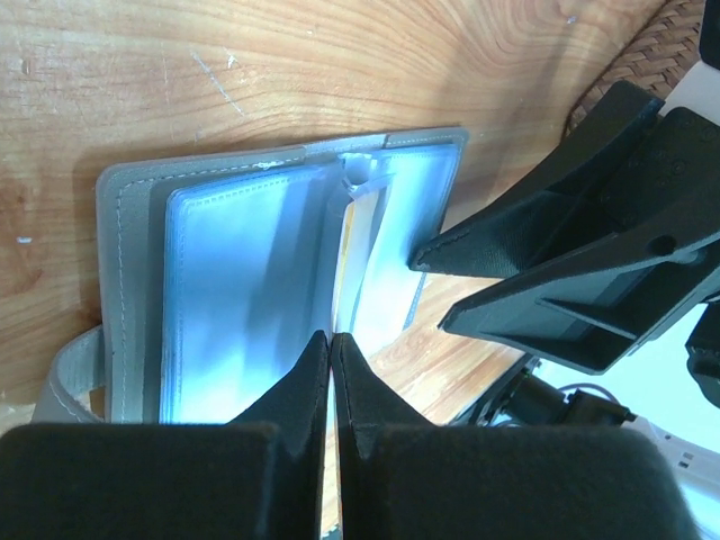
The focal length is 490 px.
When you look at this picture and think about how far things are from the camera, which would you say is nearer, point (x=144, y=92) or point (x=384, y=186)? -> point (x=144, y=92)
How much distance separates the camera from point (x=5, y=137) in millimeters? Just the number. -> 84
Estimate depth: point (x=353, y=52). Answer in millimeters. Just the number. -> 142
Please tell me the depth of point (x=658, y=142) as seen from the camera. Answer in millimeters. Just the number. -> 209
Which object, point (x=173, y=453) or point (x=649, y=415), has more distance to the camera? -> point (x=649, y=415)
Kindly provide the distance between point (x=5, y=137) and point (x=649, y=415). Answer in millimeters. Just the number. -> 963
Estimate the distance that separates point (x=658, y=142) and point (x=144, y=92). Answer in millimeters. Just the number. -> 203
